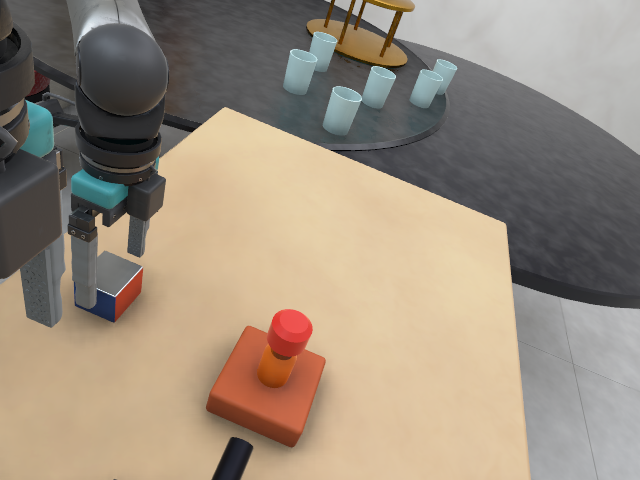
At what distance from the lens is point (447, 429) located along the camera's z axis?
555 millimetres

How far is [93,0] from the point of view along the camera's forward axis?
38.8cm

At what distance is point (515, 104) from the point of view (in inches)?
70.01

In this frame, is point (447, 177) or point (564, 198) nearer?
point (447, 177)

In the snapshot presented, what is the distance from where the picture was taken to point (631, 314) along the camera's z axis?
92.52 inches

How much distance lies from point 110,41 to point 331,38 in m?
1.170

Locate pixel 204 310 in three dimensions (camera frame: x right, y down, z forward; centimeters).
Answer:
(-14.1, 8.6, 58.0)

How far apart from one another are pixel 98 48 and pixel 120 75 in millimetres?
23

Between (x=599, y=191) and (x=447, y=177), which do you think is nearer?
(x=447, y=177)

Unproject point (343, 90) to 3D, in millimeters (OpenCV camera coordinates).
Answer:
(56, -356, 1129)

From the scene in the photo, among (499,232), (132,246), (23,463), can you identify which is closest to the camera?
(23,463)

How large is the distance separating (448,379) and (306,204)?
0.367 meters

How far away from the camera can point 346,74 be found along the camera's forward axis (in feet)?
4.810

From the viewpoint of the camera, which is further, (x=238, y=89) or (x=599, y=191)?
(x=599, y=191)

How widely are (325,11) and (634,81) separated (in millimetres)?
2704

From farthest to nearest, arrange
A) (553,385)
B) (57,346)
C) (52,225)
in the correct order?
(553,385) → (57,346) → (52,225)

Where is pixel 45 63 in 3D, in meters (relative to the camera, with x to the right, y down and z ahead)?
(-0.562, -0.361, 0.970)

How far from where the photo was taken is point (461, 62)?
2008 mm

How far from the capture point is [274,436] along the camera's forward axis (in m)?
0.475

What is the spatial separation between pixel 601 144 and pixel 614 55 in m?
2.201

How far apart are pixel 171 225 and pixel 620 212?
1.211 m

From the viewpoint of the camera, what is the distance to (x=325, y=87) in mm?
1336

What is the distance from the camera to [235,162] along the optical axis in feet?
2.778
